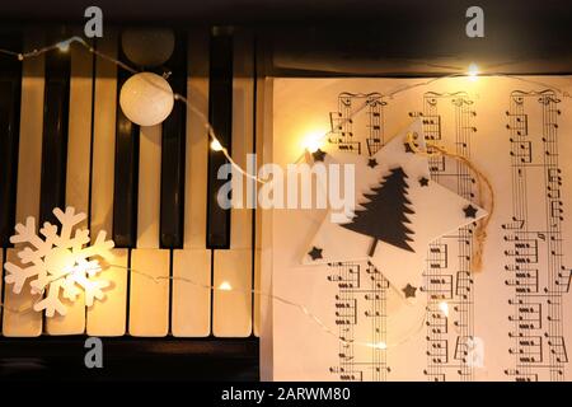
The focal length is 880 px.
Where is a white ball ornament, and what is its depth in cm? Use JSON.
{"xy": [146, 99], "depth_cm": 47.3}
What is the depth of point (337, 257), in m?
0.49
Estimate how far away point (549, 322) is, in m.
0.49
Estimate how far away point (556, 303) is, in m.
0.49
